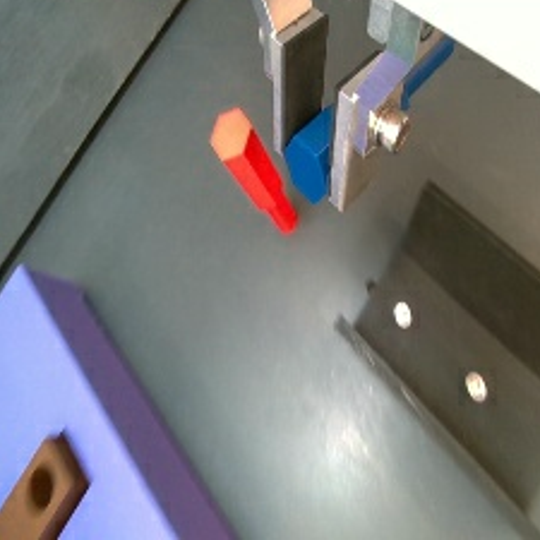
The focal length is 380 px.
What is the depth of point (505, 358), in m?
0.218
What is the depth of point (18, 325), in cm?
25.8
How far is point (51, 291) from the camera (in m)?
0.278
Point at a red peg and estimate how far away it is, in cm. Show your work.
Pixel: (236, 142)
Edges: (240, 181), (272, 163)
Apparent size = √((272 − 240)² + (181 − 163)²) = 37 px
True size ≈ 2.0 cm
Depth = focal length × true size / apparent size = 380 × 2.0 / 37 = 20.5 cm
